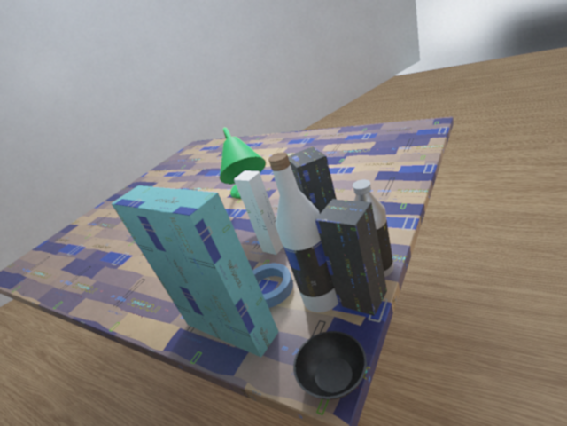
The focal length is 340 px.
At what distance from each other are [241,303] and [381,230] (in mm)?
274

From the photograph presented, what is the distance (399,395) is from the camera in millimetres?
1204

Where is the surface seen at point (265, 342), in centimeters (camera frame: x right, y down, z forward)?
(-3.1, 22.3, 59.5)

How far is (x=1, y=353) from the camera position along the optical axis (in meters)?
2.027

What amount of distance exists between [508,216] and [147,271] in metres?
1.767

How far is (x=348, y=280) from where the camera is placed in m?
0.577

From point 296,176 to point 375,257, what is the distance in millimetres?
264

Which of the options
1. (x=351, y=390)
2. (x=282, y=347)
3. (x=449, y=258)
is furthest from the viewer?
(x=449, y=258)

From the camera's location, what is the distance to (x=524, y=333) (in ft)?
4.139

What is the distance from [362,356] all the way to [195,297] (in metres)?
0.290

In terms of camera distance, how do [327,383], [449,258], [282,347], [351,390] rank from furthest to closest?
[449,258] → [282,347] → [327,383] → [351,390]

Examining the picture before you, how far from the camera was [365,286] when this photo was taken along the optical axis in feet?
1.846

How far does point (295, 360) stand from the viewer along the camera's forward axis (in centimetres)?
52.7

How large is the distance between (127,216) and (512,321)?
1415 millimetres

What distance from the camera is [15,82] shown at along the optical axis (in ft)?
7.340

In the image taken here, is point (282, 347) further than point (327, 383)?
Yes

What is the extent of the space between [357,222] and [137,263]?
0.708 meters

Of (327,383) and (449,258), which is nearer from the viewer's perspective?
(327,383)

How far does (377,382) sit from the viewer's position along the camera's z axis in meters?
1.261

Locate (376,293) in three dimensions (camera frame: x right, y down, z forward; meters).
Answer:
(0.158, 0.137, 0.589)

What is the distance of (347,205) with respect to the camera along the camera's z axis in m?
0.546

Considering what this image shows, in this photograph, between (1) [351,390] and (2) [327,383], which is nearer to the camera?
(1) [351,390]

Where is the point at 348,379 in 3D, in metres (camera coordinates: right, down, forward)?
(0.097, 0.246, 0.511)
